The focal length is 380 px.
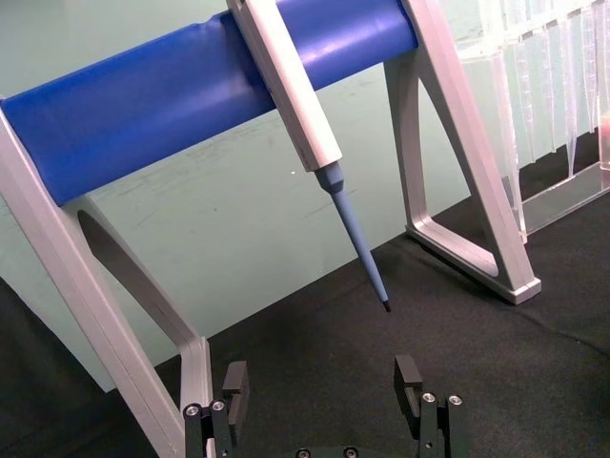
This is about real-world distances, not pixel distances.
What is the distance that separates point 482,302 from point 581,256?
0.095 metres

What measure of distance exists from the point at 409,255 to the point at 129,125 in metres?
0.294

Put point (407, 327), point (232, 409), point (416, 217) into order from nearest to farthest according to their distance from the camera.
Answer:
point (232, 409), point (407, 327), point (416, 217)

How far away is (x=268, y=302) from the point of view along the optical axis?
2.579 ft

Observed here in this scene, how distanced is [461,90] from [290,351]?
26.0cm

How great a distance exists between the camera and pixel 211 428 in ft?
0.498

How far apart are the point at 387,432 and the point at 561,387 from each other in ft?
0.371

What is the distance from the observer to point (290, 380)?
0.318 metres

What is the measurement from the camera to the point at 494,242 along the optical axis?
292 mm

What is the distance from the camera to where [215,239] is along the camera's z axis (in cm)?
70.3

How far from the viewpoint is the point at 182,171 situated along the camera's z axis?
641 mm

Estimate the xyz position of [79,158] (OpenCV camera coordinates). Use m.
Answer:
(-0.139, -0.039, 0.228)

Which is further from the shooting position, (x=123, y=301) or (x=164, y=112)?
(x=123, y=301)

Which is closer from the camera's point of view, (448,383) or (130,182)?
(448,383)

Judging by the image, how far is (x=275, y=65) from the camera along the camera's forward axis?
212 mm

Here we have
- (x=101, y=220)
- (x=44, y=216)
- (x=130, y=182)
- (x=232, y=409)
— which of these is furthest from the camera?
(x=130, y=182)

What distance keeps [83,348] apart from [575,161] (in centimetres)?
78.6

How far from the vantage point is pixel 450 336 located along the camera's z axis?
0.295 meters

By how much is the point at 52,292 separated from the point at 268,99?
58.5cm

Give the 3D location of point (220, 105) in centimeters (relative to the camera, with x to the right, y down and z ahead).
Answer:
(-5.5, -7.5, 23.8)

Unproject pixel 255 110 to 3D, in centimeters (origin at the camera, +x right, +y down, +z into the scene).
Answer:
(-3.3, -7.3, 24.3)

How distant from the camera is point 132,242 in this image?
2.131ft
